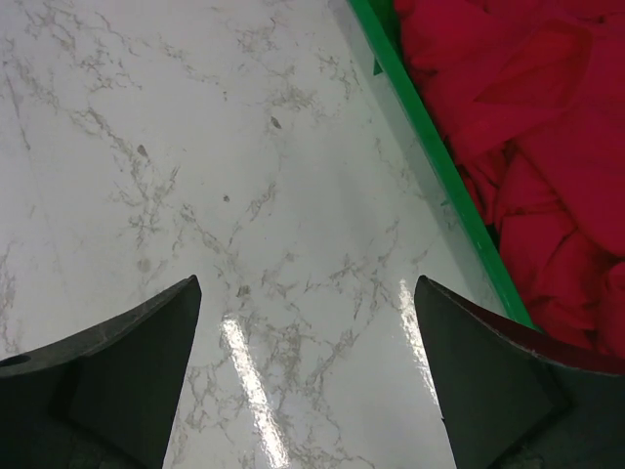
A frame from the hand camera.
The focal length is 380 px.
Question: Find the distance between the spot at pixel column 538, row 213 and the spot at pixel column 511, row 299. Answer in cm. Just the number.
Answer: 6.4

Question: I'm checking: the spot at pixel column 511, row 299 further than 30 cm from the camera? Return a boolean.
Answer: False

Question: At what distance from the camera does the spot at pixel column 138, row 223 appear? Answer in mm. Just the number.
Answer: 348

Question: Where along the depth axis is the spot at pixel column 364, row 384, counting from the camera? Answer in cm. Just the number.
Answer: 31.1

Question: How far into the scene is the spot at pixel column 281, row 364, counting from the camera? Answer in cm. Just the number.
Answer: 32.1

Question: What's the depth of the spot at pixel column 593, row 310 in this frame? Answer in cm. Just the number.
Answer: 26.3

